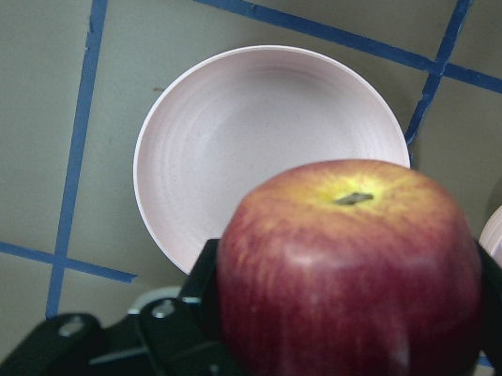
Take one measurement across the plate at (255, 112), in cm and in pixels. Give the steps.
Real size ≈ 17.9 cm
Edges: (136, 195), (368, 83)
Apparent size = √((368 − 136)² + (195 − 83)²) = 258 px
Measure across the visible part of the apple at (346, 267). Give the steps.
Real size ≈ 7.5 cm
Edges: (217, 267), (480, 267)
Apparent size = 480 − 217 = 263 px
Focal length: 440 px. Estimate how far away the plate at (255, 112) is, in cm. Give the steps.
Depth = focal length × real size / apparent size = 440 × 17.9 / 258 = 30.5 cm
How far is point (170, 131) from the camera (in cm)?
31.1
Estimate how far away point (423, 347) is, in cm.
10.9
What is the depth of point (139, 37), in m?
0.305
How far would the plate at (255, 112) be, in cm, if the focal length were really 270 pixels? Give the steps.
Depth = focal length × real size / apparent size = 270 × 17.9 / 258 = 18.7 cm
